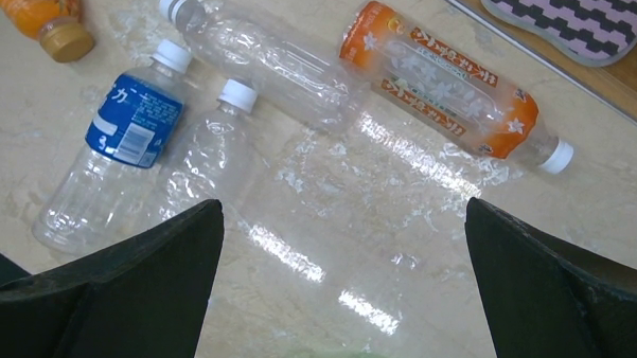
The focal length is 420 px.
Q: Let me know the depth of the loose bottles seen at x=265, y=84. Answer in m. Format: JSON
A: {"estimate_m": 0.361}
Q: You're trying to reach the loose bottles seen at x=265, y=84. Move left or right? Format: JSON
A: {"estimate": "left"}
